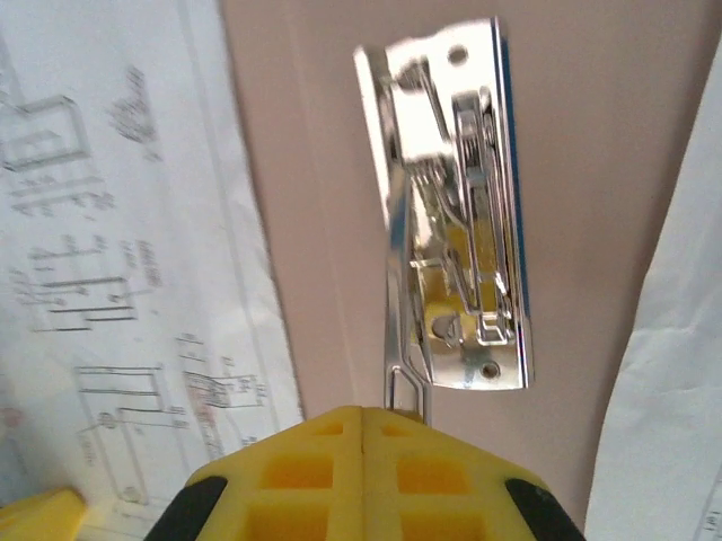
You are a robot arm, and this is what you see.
Camera-to-pinkish-tan folder at pixel (327, 169) range?
(A) 13.1cm
(B) 3.5cm
(C) 6.8cm
=> (A) 13.1cm
How far is the metal clip at pixel (451, 214) from where the picture was taken?
(A) 12.1cm
(B) 39.9cm
(C) 22.0cm
=> (A) 12.1cm
Which one is closer up, the spot at (226, 231) or the spot at (382, 68)?
(A) the spot at (226, 231)
(B) the spot at (382, 68)
=> (B) the spot at (382, 68)
What is the range offset of the spot at (152, 320) behind the spot at (288, 77)?
(A) 8.5cm
(B) 4.6cm
=> (B) 4.6cm
